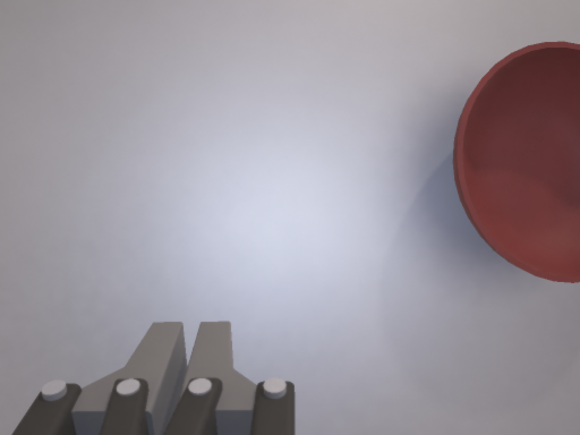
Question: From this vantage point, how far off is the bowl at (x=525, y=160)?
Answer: 0.287 m

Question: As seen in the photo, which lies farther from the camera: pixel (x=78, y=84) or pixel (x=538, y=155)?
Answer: pixel (x=538, y=155)

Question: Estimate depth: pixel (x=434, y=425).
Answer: 0.272 m

